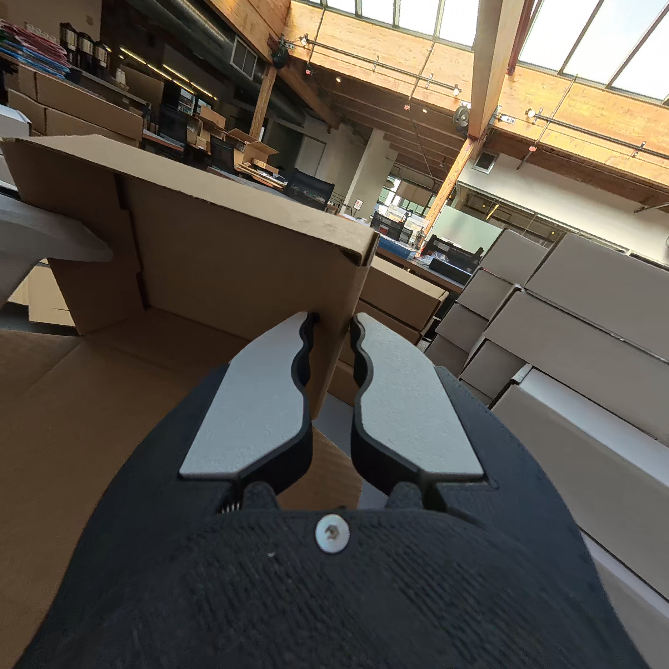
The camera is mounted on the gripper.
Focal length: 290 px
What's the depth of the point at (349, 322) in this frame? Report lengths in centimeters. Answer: 12.8 centimeters
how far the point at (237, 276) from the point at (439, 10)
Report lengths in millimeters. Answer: 7481 millimeters
